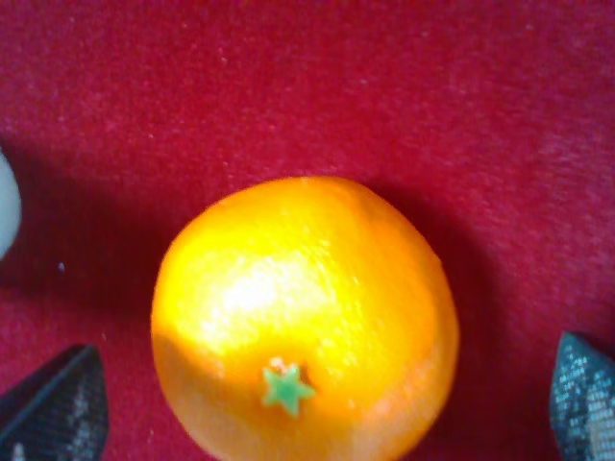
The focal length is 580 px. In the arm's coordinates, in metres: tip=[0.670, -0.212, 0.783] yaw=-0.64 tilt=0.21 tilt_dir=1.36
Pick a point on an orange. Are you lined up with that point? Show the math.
Orange: at (306, 330)
Where the gripper would land: (328, 377)
Gap right in the picture ≈ -0.004 m
Gap up in the picture ≈ 0.009 m
Picture right, in the arm's axes = (cos(yaw), sin(yaw)) = (cos(-0.64), sin(-0.64)) = (0.802, -0.597)
Picture up, in the arm's axes = (-sin(yaw), cos(yaw)) = (0.597, 0.802)
Move = gap right × picture right + gap up × picture up = -0.004 × (0.802, -0.597) + 0.009 × (0.597, 0.802) = (0.002, 0.010) m
New position = tip + move = (0.670, -0.212) + (0.002, 0.010) = (0.672, -0.202) m
Length of the move = √(0.002² + 0.010²) = 0.010 m
Lined up (within 0.02 m)? 0.010 < 0.02, so yes
